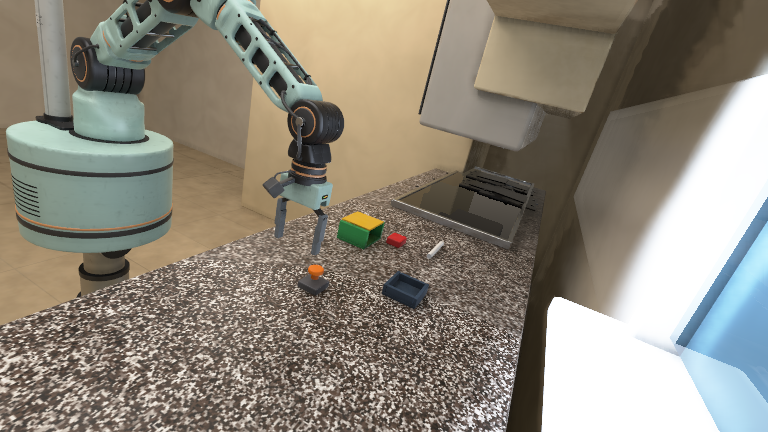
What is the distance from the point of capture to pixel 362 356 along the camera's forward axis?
0.668 m

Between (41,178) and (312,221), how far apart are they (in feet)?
2.184

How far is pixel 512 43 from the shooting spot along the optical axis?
4.209 ft

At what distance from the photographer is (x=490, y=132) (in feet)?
4.690

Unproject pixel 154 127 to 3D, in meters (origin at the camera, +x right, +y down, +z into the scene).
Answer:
(-3.246, -1.252, 5.076)

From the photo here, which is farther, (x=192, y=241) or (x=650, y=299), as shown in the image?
(x=192, y=241)

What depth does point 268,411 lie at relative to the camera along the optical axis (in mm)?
522

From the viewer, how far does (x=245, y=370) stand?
580 mm

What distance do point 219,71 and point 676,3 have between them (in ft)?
14.279

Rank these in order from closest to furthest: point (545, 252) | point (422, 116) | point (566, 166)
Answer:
1. point (422, 116)
2. point (566, 166)
3. point (545, 252)

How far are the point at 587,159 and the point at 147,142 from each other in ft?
9.416

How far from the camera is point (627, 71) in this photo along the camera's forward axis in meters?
2.454

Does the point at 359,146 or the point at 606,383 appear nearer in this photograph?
the point at 606,383

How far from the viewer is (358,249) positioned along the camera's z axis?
3.528ft

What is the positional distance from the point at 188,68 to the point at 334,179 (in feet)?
10.068

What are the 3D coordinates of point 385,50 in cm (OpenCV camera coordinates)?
(1.0, -115.4, 250.2)

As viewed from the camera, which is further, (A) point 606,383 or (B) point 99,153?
(B) point 99,153

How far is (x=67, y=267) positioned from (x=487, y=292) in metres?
2.388

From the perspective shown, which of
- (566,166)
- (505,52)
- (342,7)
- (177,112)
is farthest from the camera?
(177,112)

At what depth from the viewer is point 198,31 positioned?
434.2 centimetres

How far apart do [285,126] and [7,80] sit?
337.1 centimetres

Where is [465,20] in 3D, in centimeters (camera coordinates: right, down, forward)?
(31.3, -75.0, 137.7)

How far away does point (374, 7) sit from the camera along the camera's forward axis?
2.467 metres
